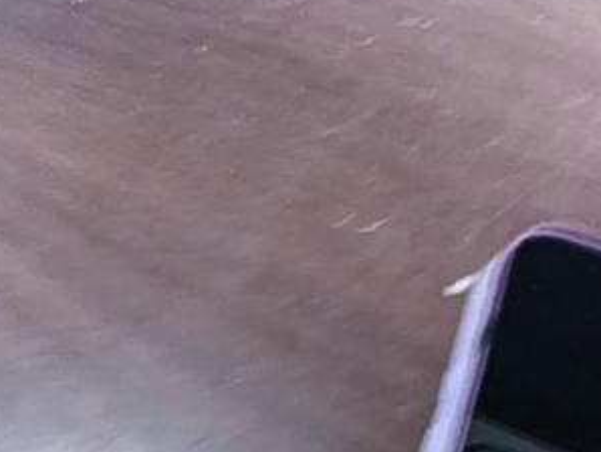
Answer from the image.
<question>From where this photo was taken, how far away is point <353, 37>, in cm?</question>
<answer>17.2 cm</answer>
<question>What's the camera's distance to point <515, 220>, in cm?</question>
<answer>15.3 cm</answer>
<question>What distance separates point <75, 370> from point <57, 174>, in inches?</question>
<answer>2.0 in</answer>
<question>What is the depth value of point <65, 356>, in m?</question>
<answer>0.157 m</answer>
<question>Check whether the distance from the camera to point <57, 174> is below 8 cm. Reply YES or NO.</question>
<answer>NO</answer>
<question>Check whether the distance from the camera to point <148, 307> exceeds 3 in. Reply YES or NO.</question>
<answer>YES</answer>
